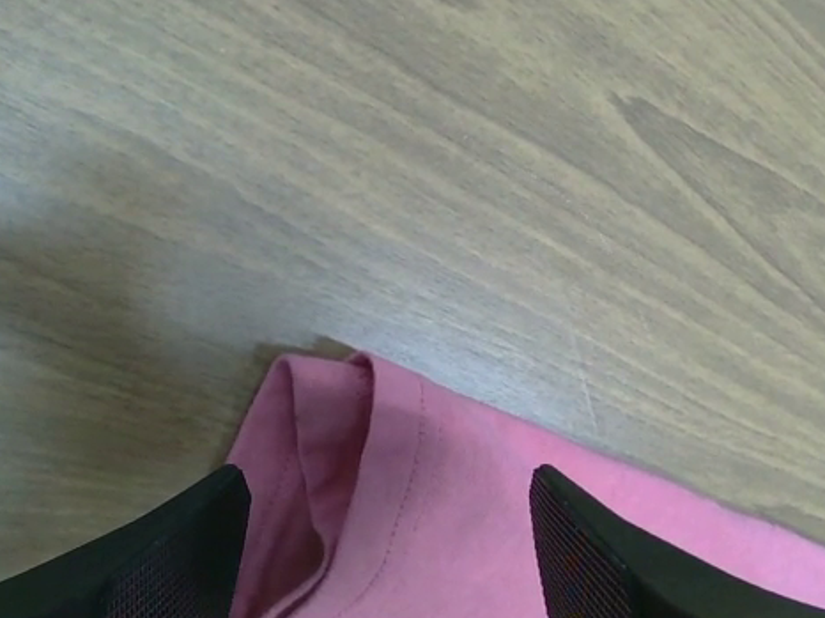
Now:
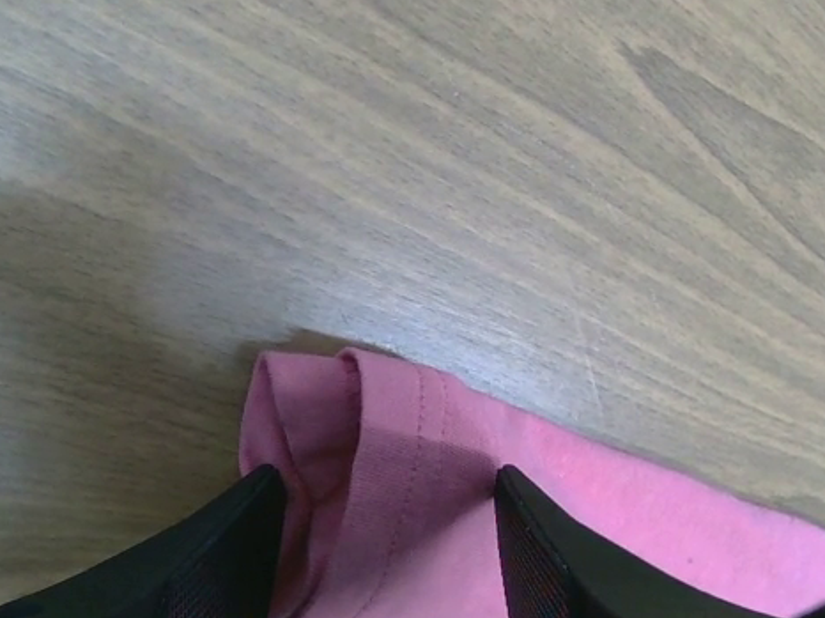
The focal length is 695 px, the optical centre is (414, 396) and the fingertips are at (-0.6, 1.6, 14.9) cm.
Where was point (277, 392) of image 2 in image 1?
[293, 390]
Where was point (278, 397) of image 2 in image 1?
[295, 394]
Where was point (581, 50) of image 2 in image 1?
[576, 99]
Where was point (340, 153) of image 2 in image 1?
[364, 187]
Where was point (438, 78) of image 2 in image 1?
[450, 123]
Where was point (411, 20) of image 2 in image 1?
[427, 73]
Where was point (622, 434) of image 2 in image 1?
[612, 442]
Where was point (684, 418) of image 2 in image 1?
[671, 429]
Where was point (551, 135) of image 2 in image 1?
[549, 173]
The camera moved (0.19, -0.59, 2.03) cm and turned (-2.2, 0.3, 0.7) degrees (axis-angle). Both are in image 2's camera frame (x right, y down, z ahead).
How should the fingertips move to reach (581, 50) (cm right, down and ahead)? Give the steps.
Match in image 1: (576, 99)
Lens distortion: small
Corrected for the turn = (576, 99) rotated by (2.2, -0.3, -0.7) degrees = (571, 65)
Parallax in y = 65 - 50 = 15 px
Pixels from centre = 65 - 396 = -331 px
Depth = (focal length × move down - pixels from centre × move ahead) / parallax = (695 × (-0.59) - (-331) × 2.03) / 15 = (-410.05 - (-671.93)) / 15 = 261.88 / 15 = 17.5 cm
Right of the camera = (x - centre x) × depth / focal length = (581 - 414) × 17.5 / 695 = 4.2 cm
Down from the camera = (y - centre y) × depth / focal length = (50 - 396) × 17.5 / 695 = -8.7 cm
Offset = (right, down, depth) - fingertips = (4.2, -8.7, 17.5) - (-0.6, 1.6, 14.9) = (4.8, -10.3, 2.6) cm
Is that point where the fingertips would close? no
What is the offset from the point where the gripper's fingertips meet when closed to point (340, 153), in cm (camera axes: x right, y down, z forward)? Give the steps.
Match in image 1: (364, 187)
Lens distortion: small
Corrected for the turn = (364, 187) rotated by (2.2, -0.3, -0.7) degrees = (357, 158)
Parallax in x = 357 - 340 = 17 px
Pixels from centre = 357 - 414 = -57 px
Depth = (focal length × move right - pixels from centre × move ahead) / parallax = (695 × 0.19 - (-57) × 2.03) / 17 = (132.05 - (-115.71)) / 17 = 247.76 / 17 = 14.6 cm
Right of the camera = (x - centre x) × depth / focal length = (340 - 414) × 14.6 / 695 = -1.6 cm
Down from the camera = (y - centre y) × depth / focal length = (153 - 396) × 14.6 / 695 = -5.1 cm
Offset = (right, down, depth) - fingertips = (-1.6, -5.1, 14.6) - (-0.6, 1.6, 14.9) = (-1.0, -6.7, -0.3) cm
Is that point where the fingertips would close? no
